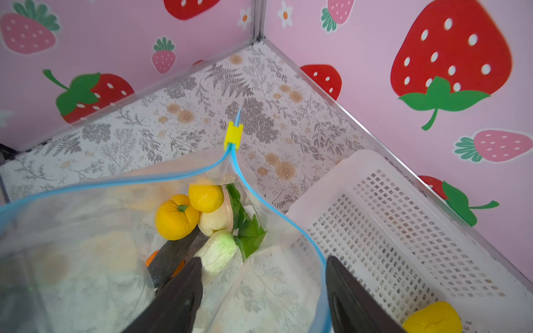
Question: Swinging the camera left or right: which one points it more away from the white perforated basket at 404,230?
Answer: Left

Question: If the gripper is at the image centre, which way, left or right, must it move in the image to reach the white perforated basket at 404,230?
Answer: Right

